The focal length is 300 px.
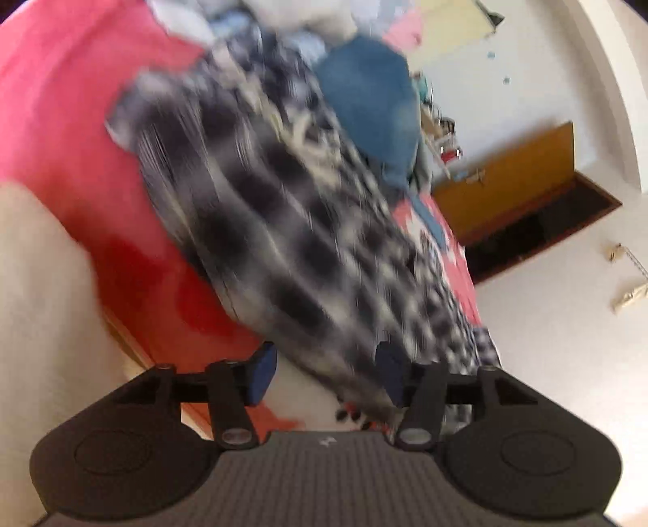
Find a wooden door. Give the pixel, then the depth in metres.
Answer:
(510, 174), 2.184 metres

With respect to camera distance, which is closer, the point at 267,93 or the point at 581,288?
the point at 267,93

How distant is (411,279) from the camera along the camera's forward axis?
0.366 metres

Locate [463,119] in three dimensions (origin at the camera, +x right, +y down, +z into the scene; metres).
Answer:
(1.222, -1.404, 2.227)

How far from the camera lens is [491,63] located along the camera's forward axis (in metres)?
1.864

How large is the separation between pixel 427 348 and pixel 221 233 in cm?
28.3

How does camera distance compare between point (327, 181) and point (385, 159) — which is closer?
point (327, 181)

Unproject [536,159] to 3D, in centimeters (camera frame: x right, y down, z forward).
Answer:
(184.1, -104.1, 203.4)

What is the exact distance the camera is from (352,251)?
0.874ft

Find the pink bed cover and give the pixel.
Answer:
(61, 101)

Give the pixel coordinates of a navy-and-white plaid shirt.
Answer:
(263, 211)

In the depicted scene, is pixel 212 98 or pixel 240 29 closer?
pixel 212 98

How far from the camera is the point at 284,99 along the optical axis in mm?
294

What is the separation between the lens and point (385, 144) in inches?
17.82

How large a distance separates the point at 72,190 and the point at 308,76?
1.100ft

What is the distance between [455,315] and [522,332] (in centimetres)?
141.1

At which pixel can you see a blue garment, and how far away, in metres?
[369, 106], 0.404 metres

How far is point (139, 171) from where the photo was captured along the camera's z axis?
138mm

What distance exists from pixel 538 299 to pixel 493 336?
424 millimetres

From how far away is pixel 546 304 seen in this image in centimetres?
163.7

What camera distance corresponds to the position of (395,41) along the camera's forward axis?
2.395ft
